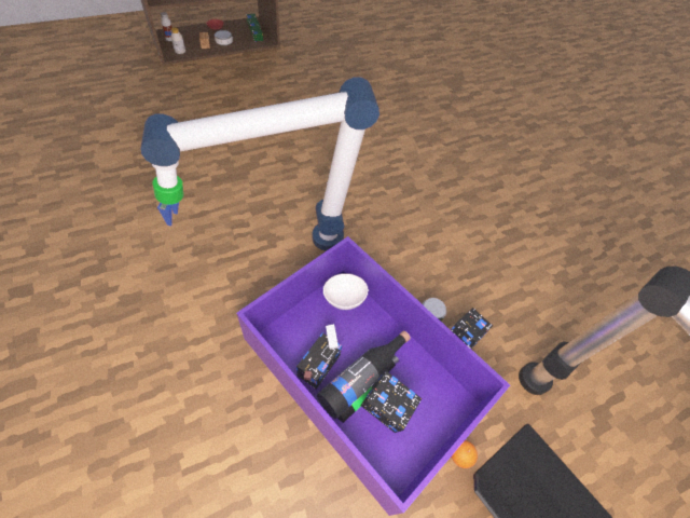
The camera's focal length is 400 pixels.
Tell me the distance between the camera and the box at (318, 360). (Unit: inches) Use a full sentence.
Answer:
The box at (318, 360) lies at roughly 42.9 inches from the camera.
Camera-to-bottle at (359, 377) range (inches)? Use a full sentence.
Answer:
Relative to the camera, the bottle at (359, 377) sits at a depth of 40.1 inches.
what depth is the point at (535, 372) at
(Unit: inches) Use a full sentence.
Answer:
In this image, the depth of the point at (535, 372) is roughly 44.9 inches.
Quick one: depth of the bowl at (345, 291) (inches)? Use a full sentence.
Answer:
The z-distance from the camera to the bowl at (345, 291) is 49.8 inches.
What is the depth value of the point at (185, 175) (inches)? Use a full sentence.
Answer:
The range from the camera to the point at (185, 175) is 60.6 inches.
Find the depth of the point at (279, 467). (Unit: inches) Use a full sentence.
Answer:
The point at (279, 467) is at a depth of 39.8 inches.
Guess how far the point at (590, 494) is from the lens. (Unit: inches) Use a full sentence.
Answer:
From where the picture was taken, the point at (590, 494) is about 40.5 inches away.
